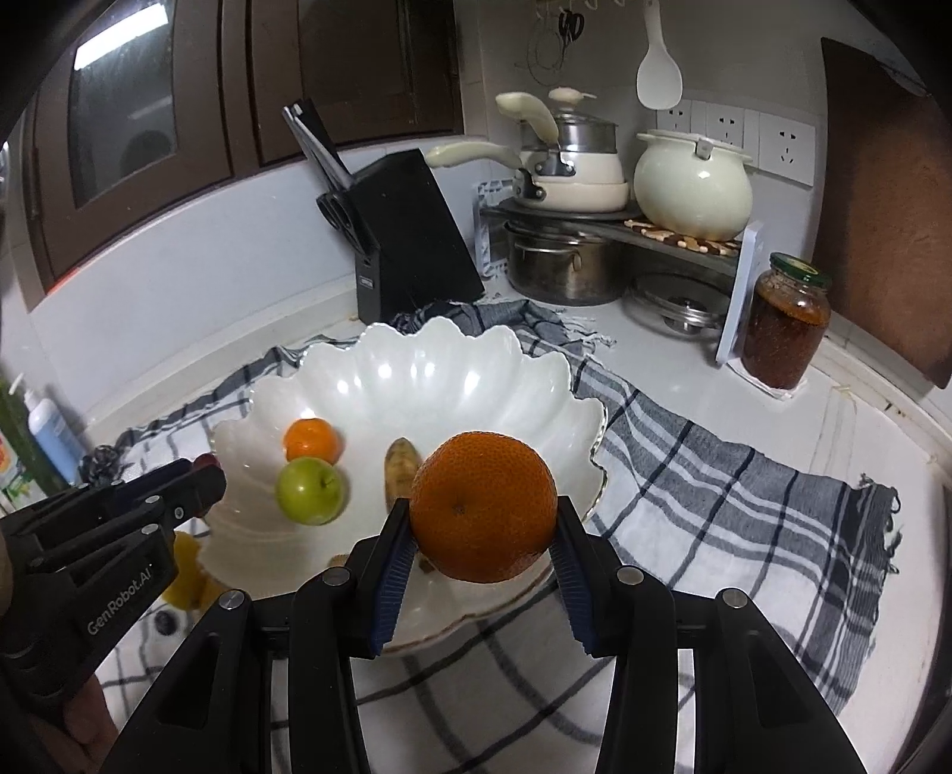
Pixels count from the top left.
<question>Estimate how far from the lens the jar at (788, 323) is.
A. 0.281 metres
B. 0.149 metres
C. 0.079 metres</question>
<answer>A.</answer>
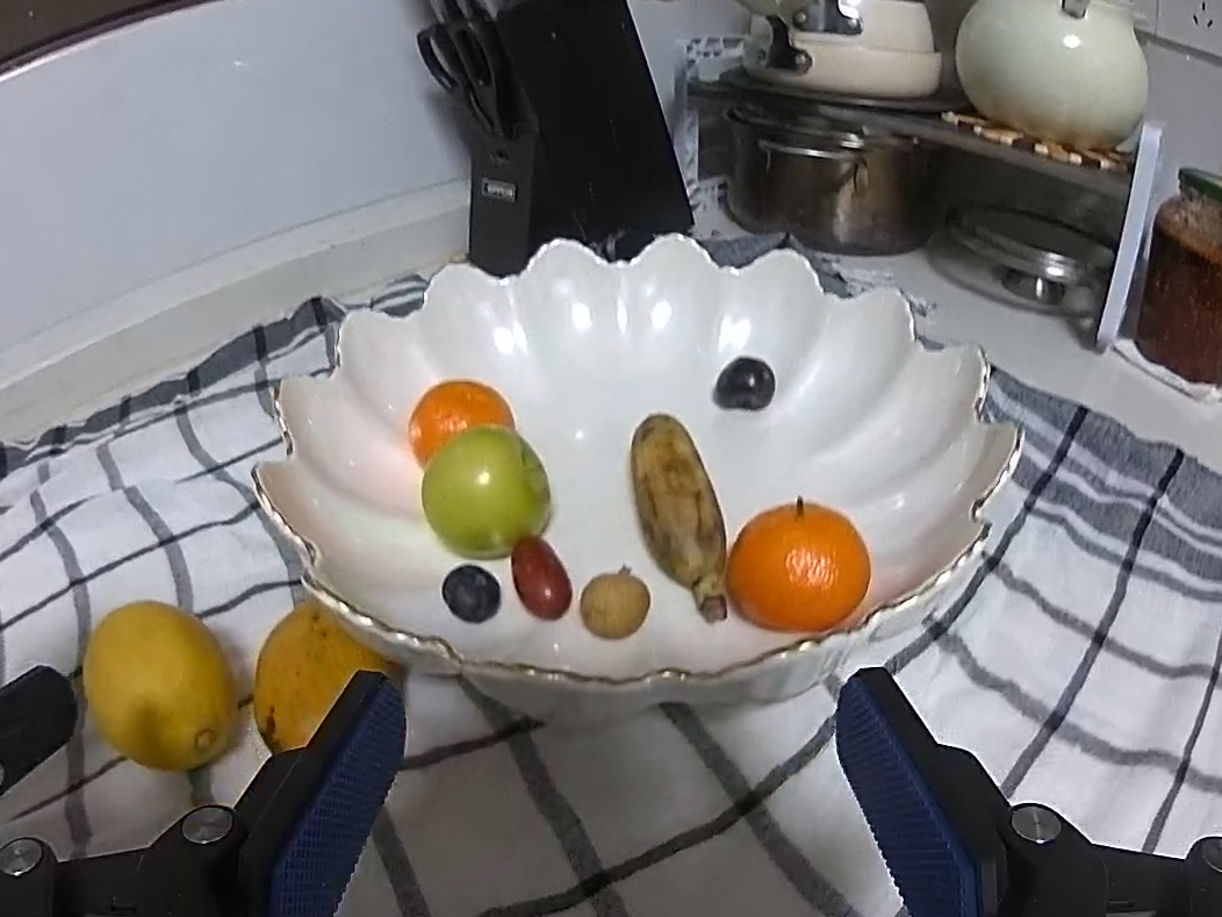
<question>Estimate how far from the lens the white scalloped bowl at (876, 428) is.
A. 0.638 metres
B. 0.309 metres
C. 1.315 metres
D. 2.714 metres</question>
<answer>B.</answer>
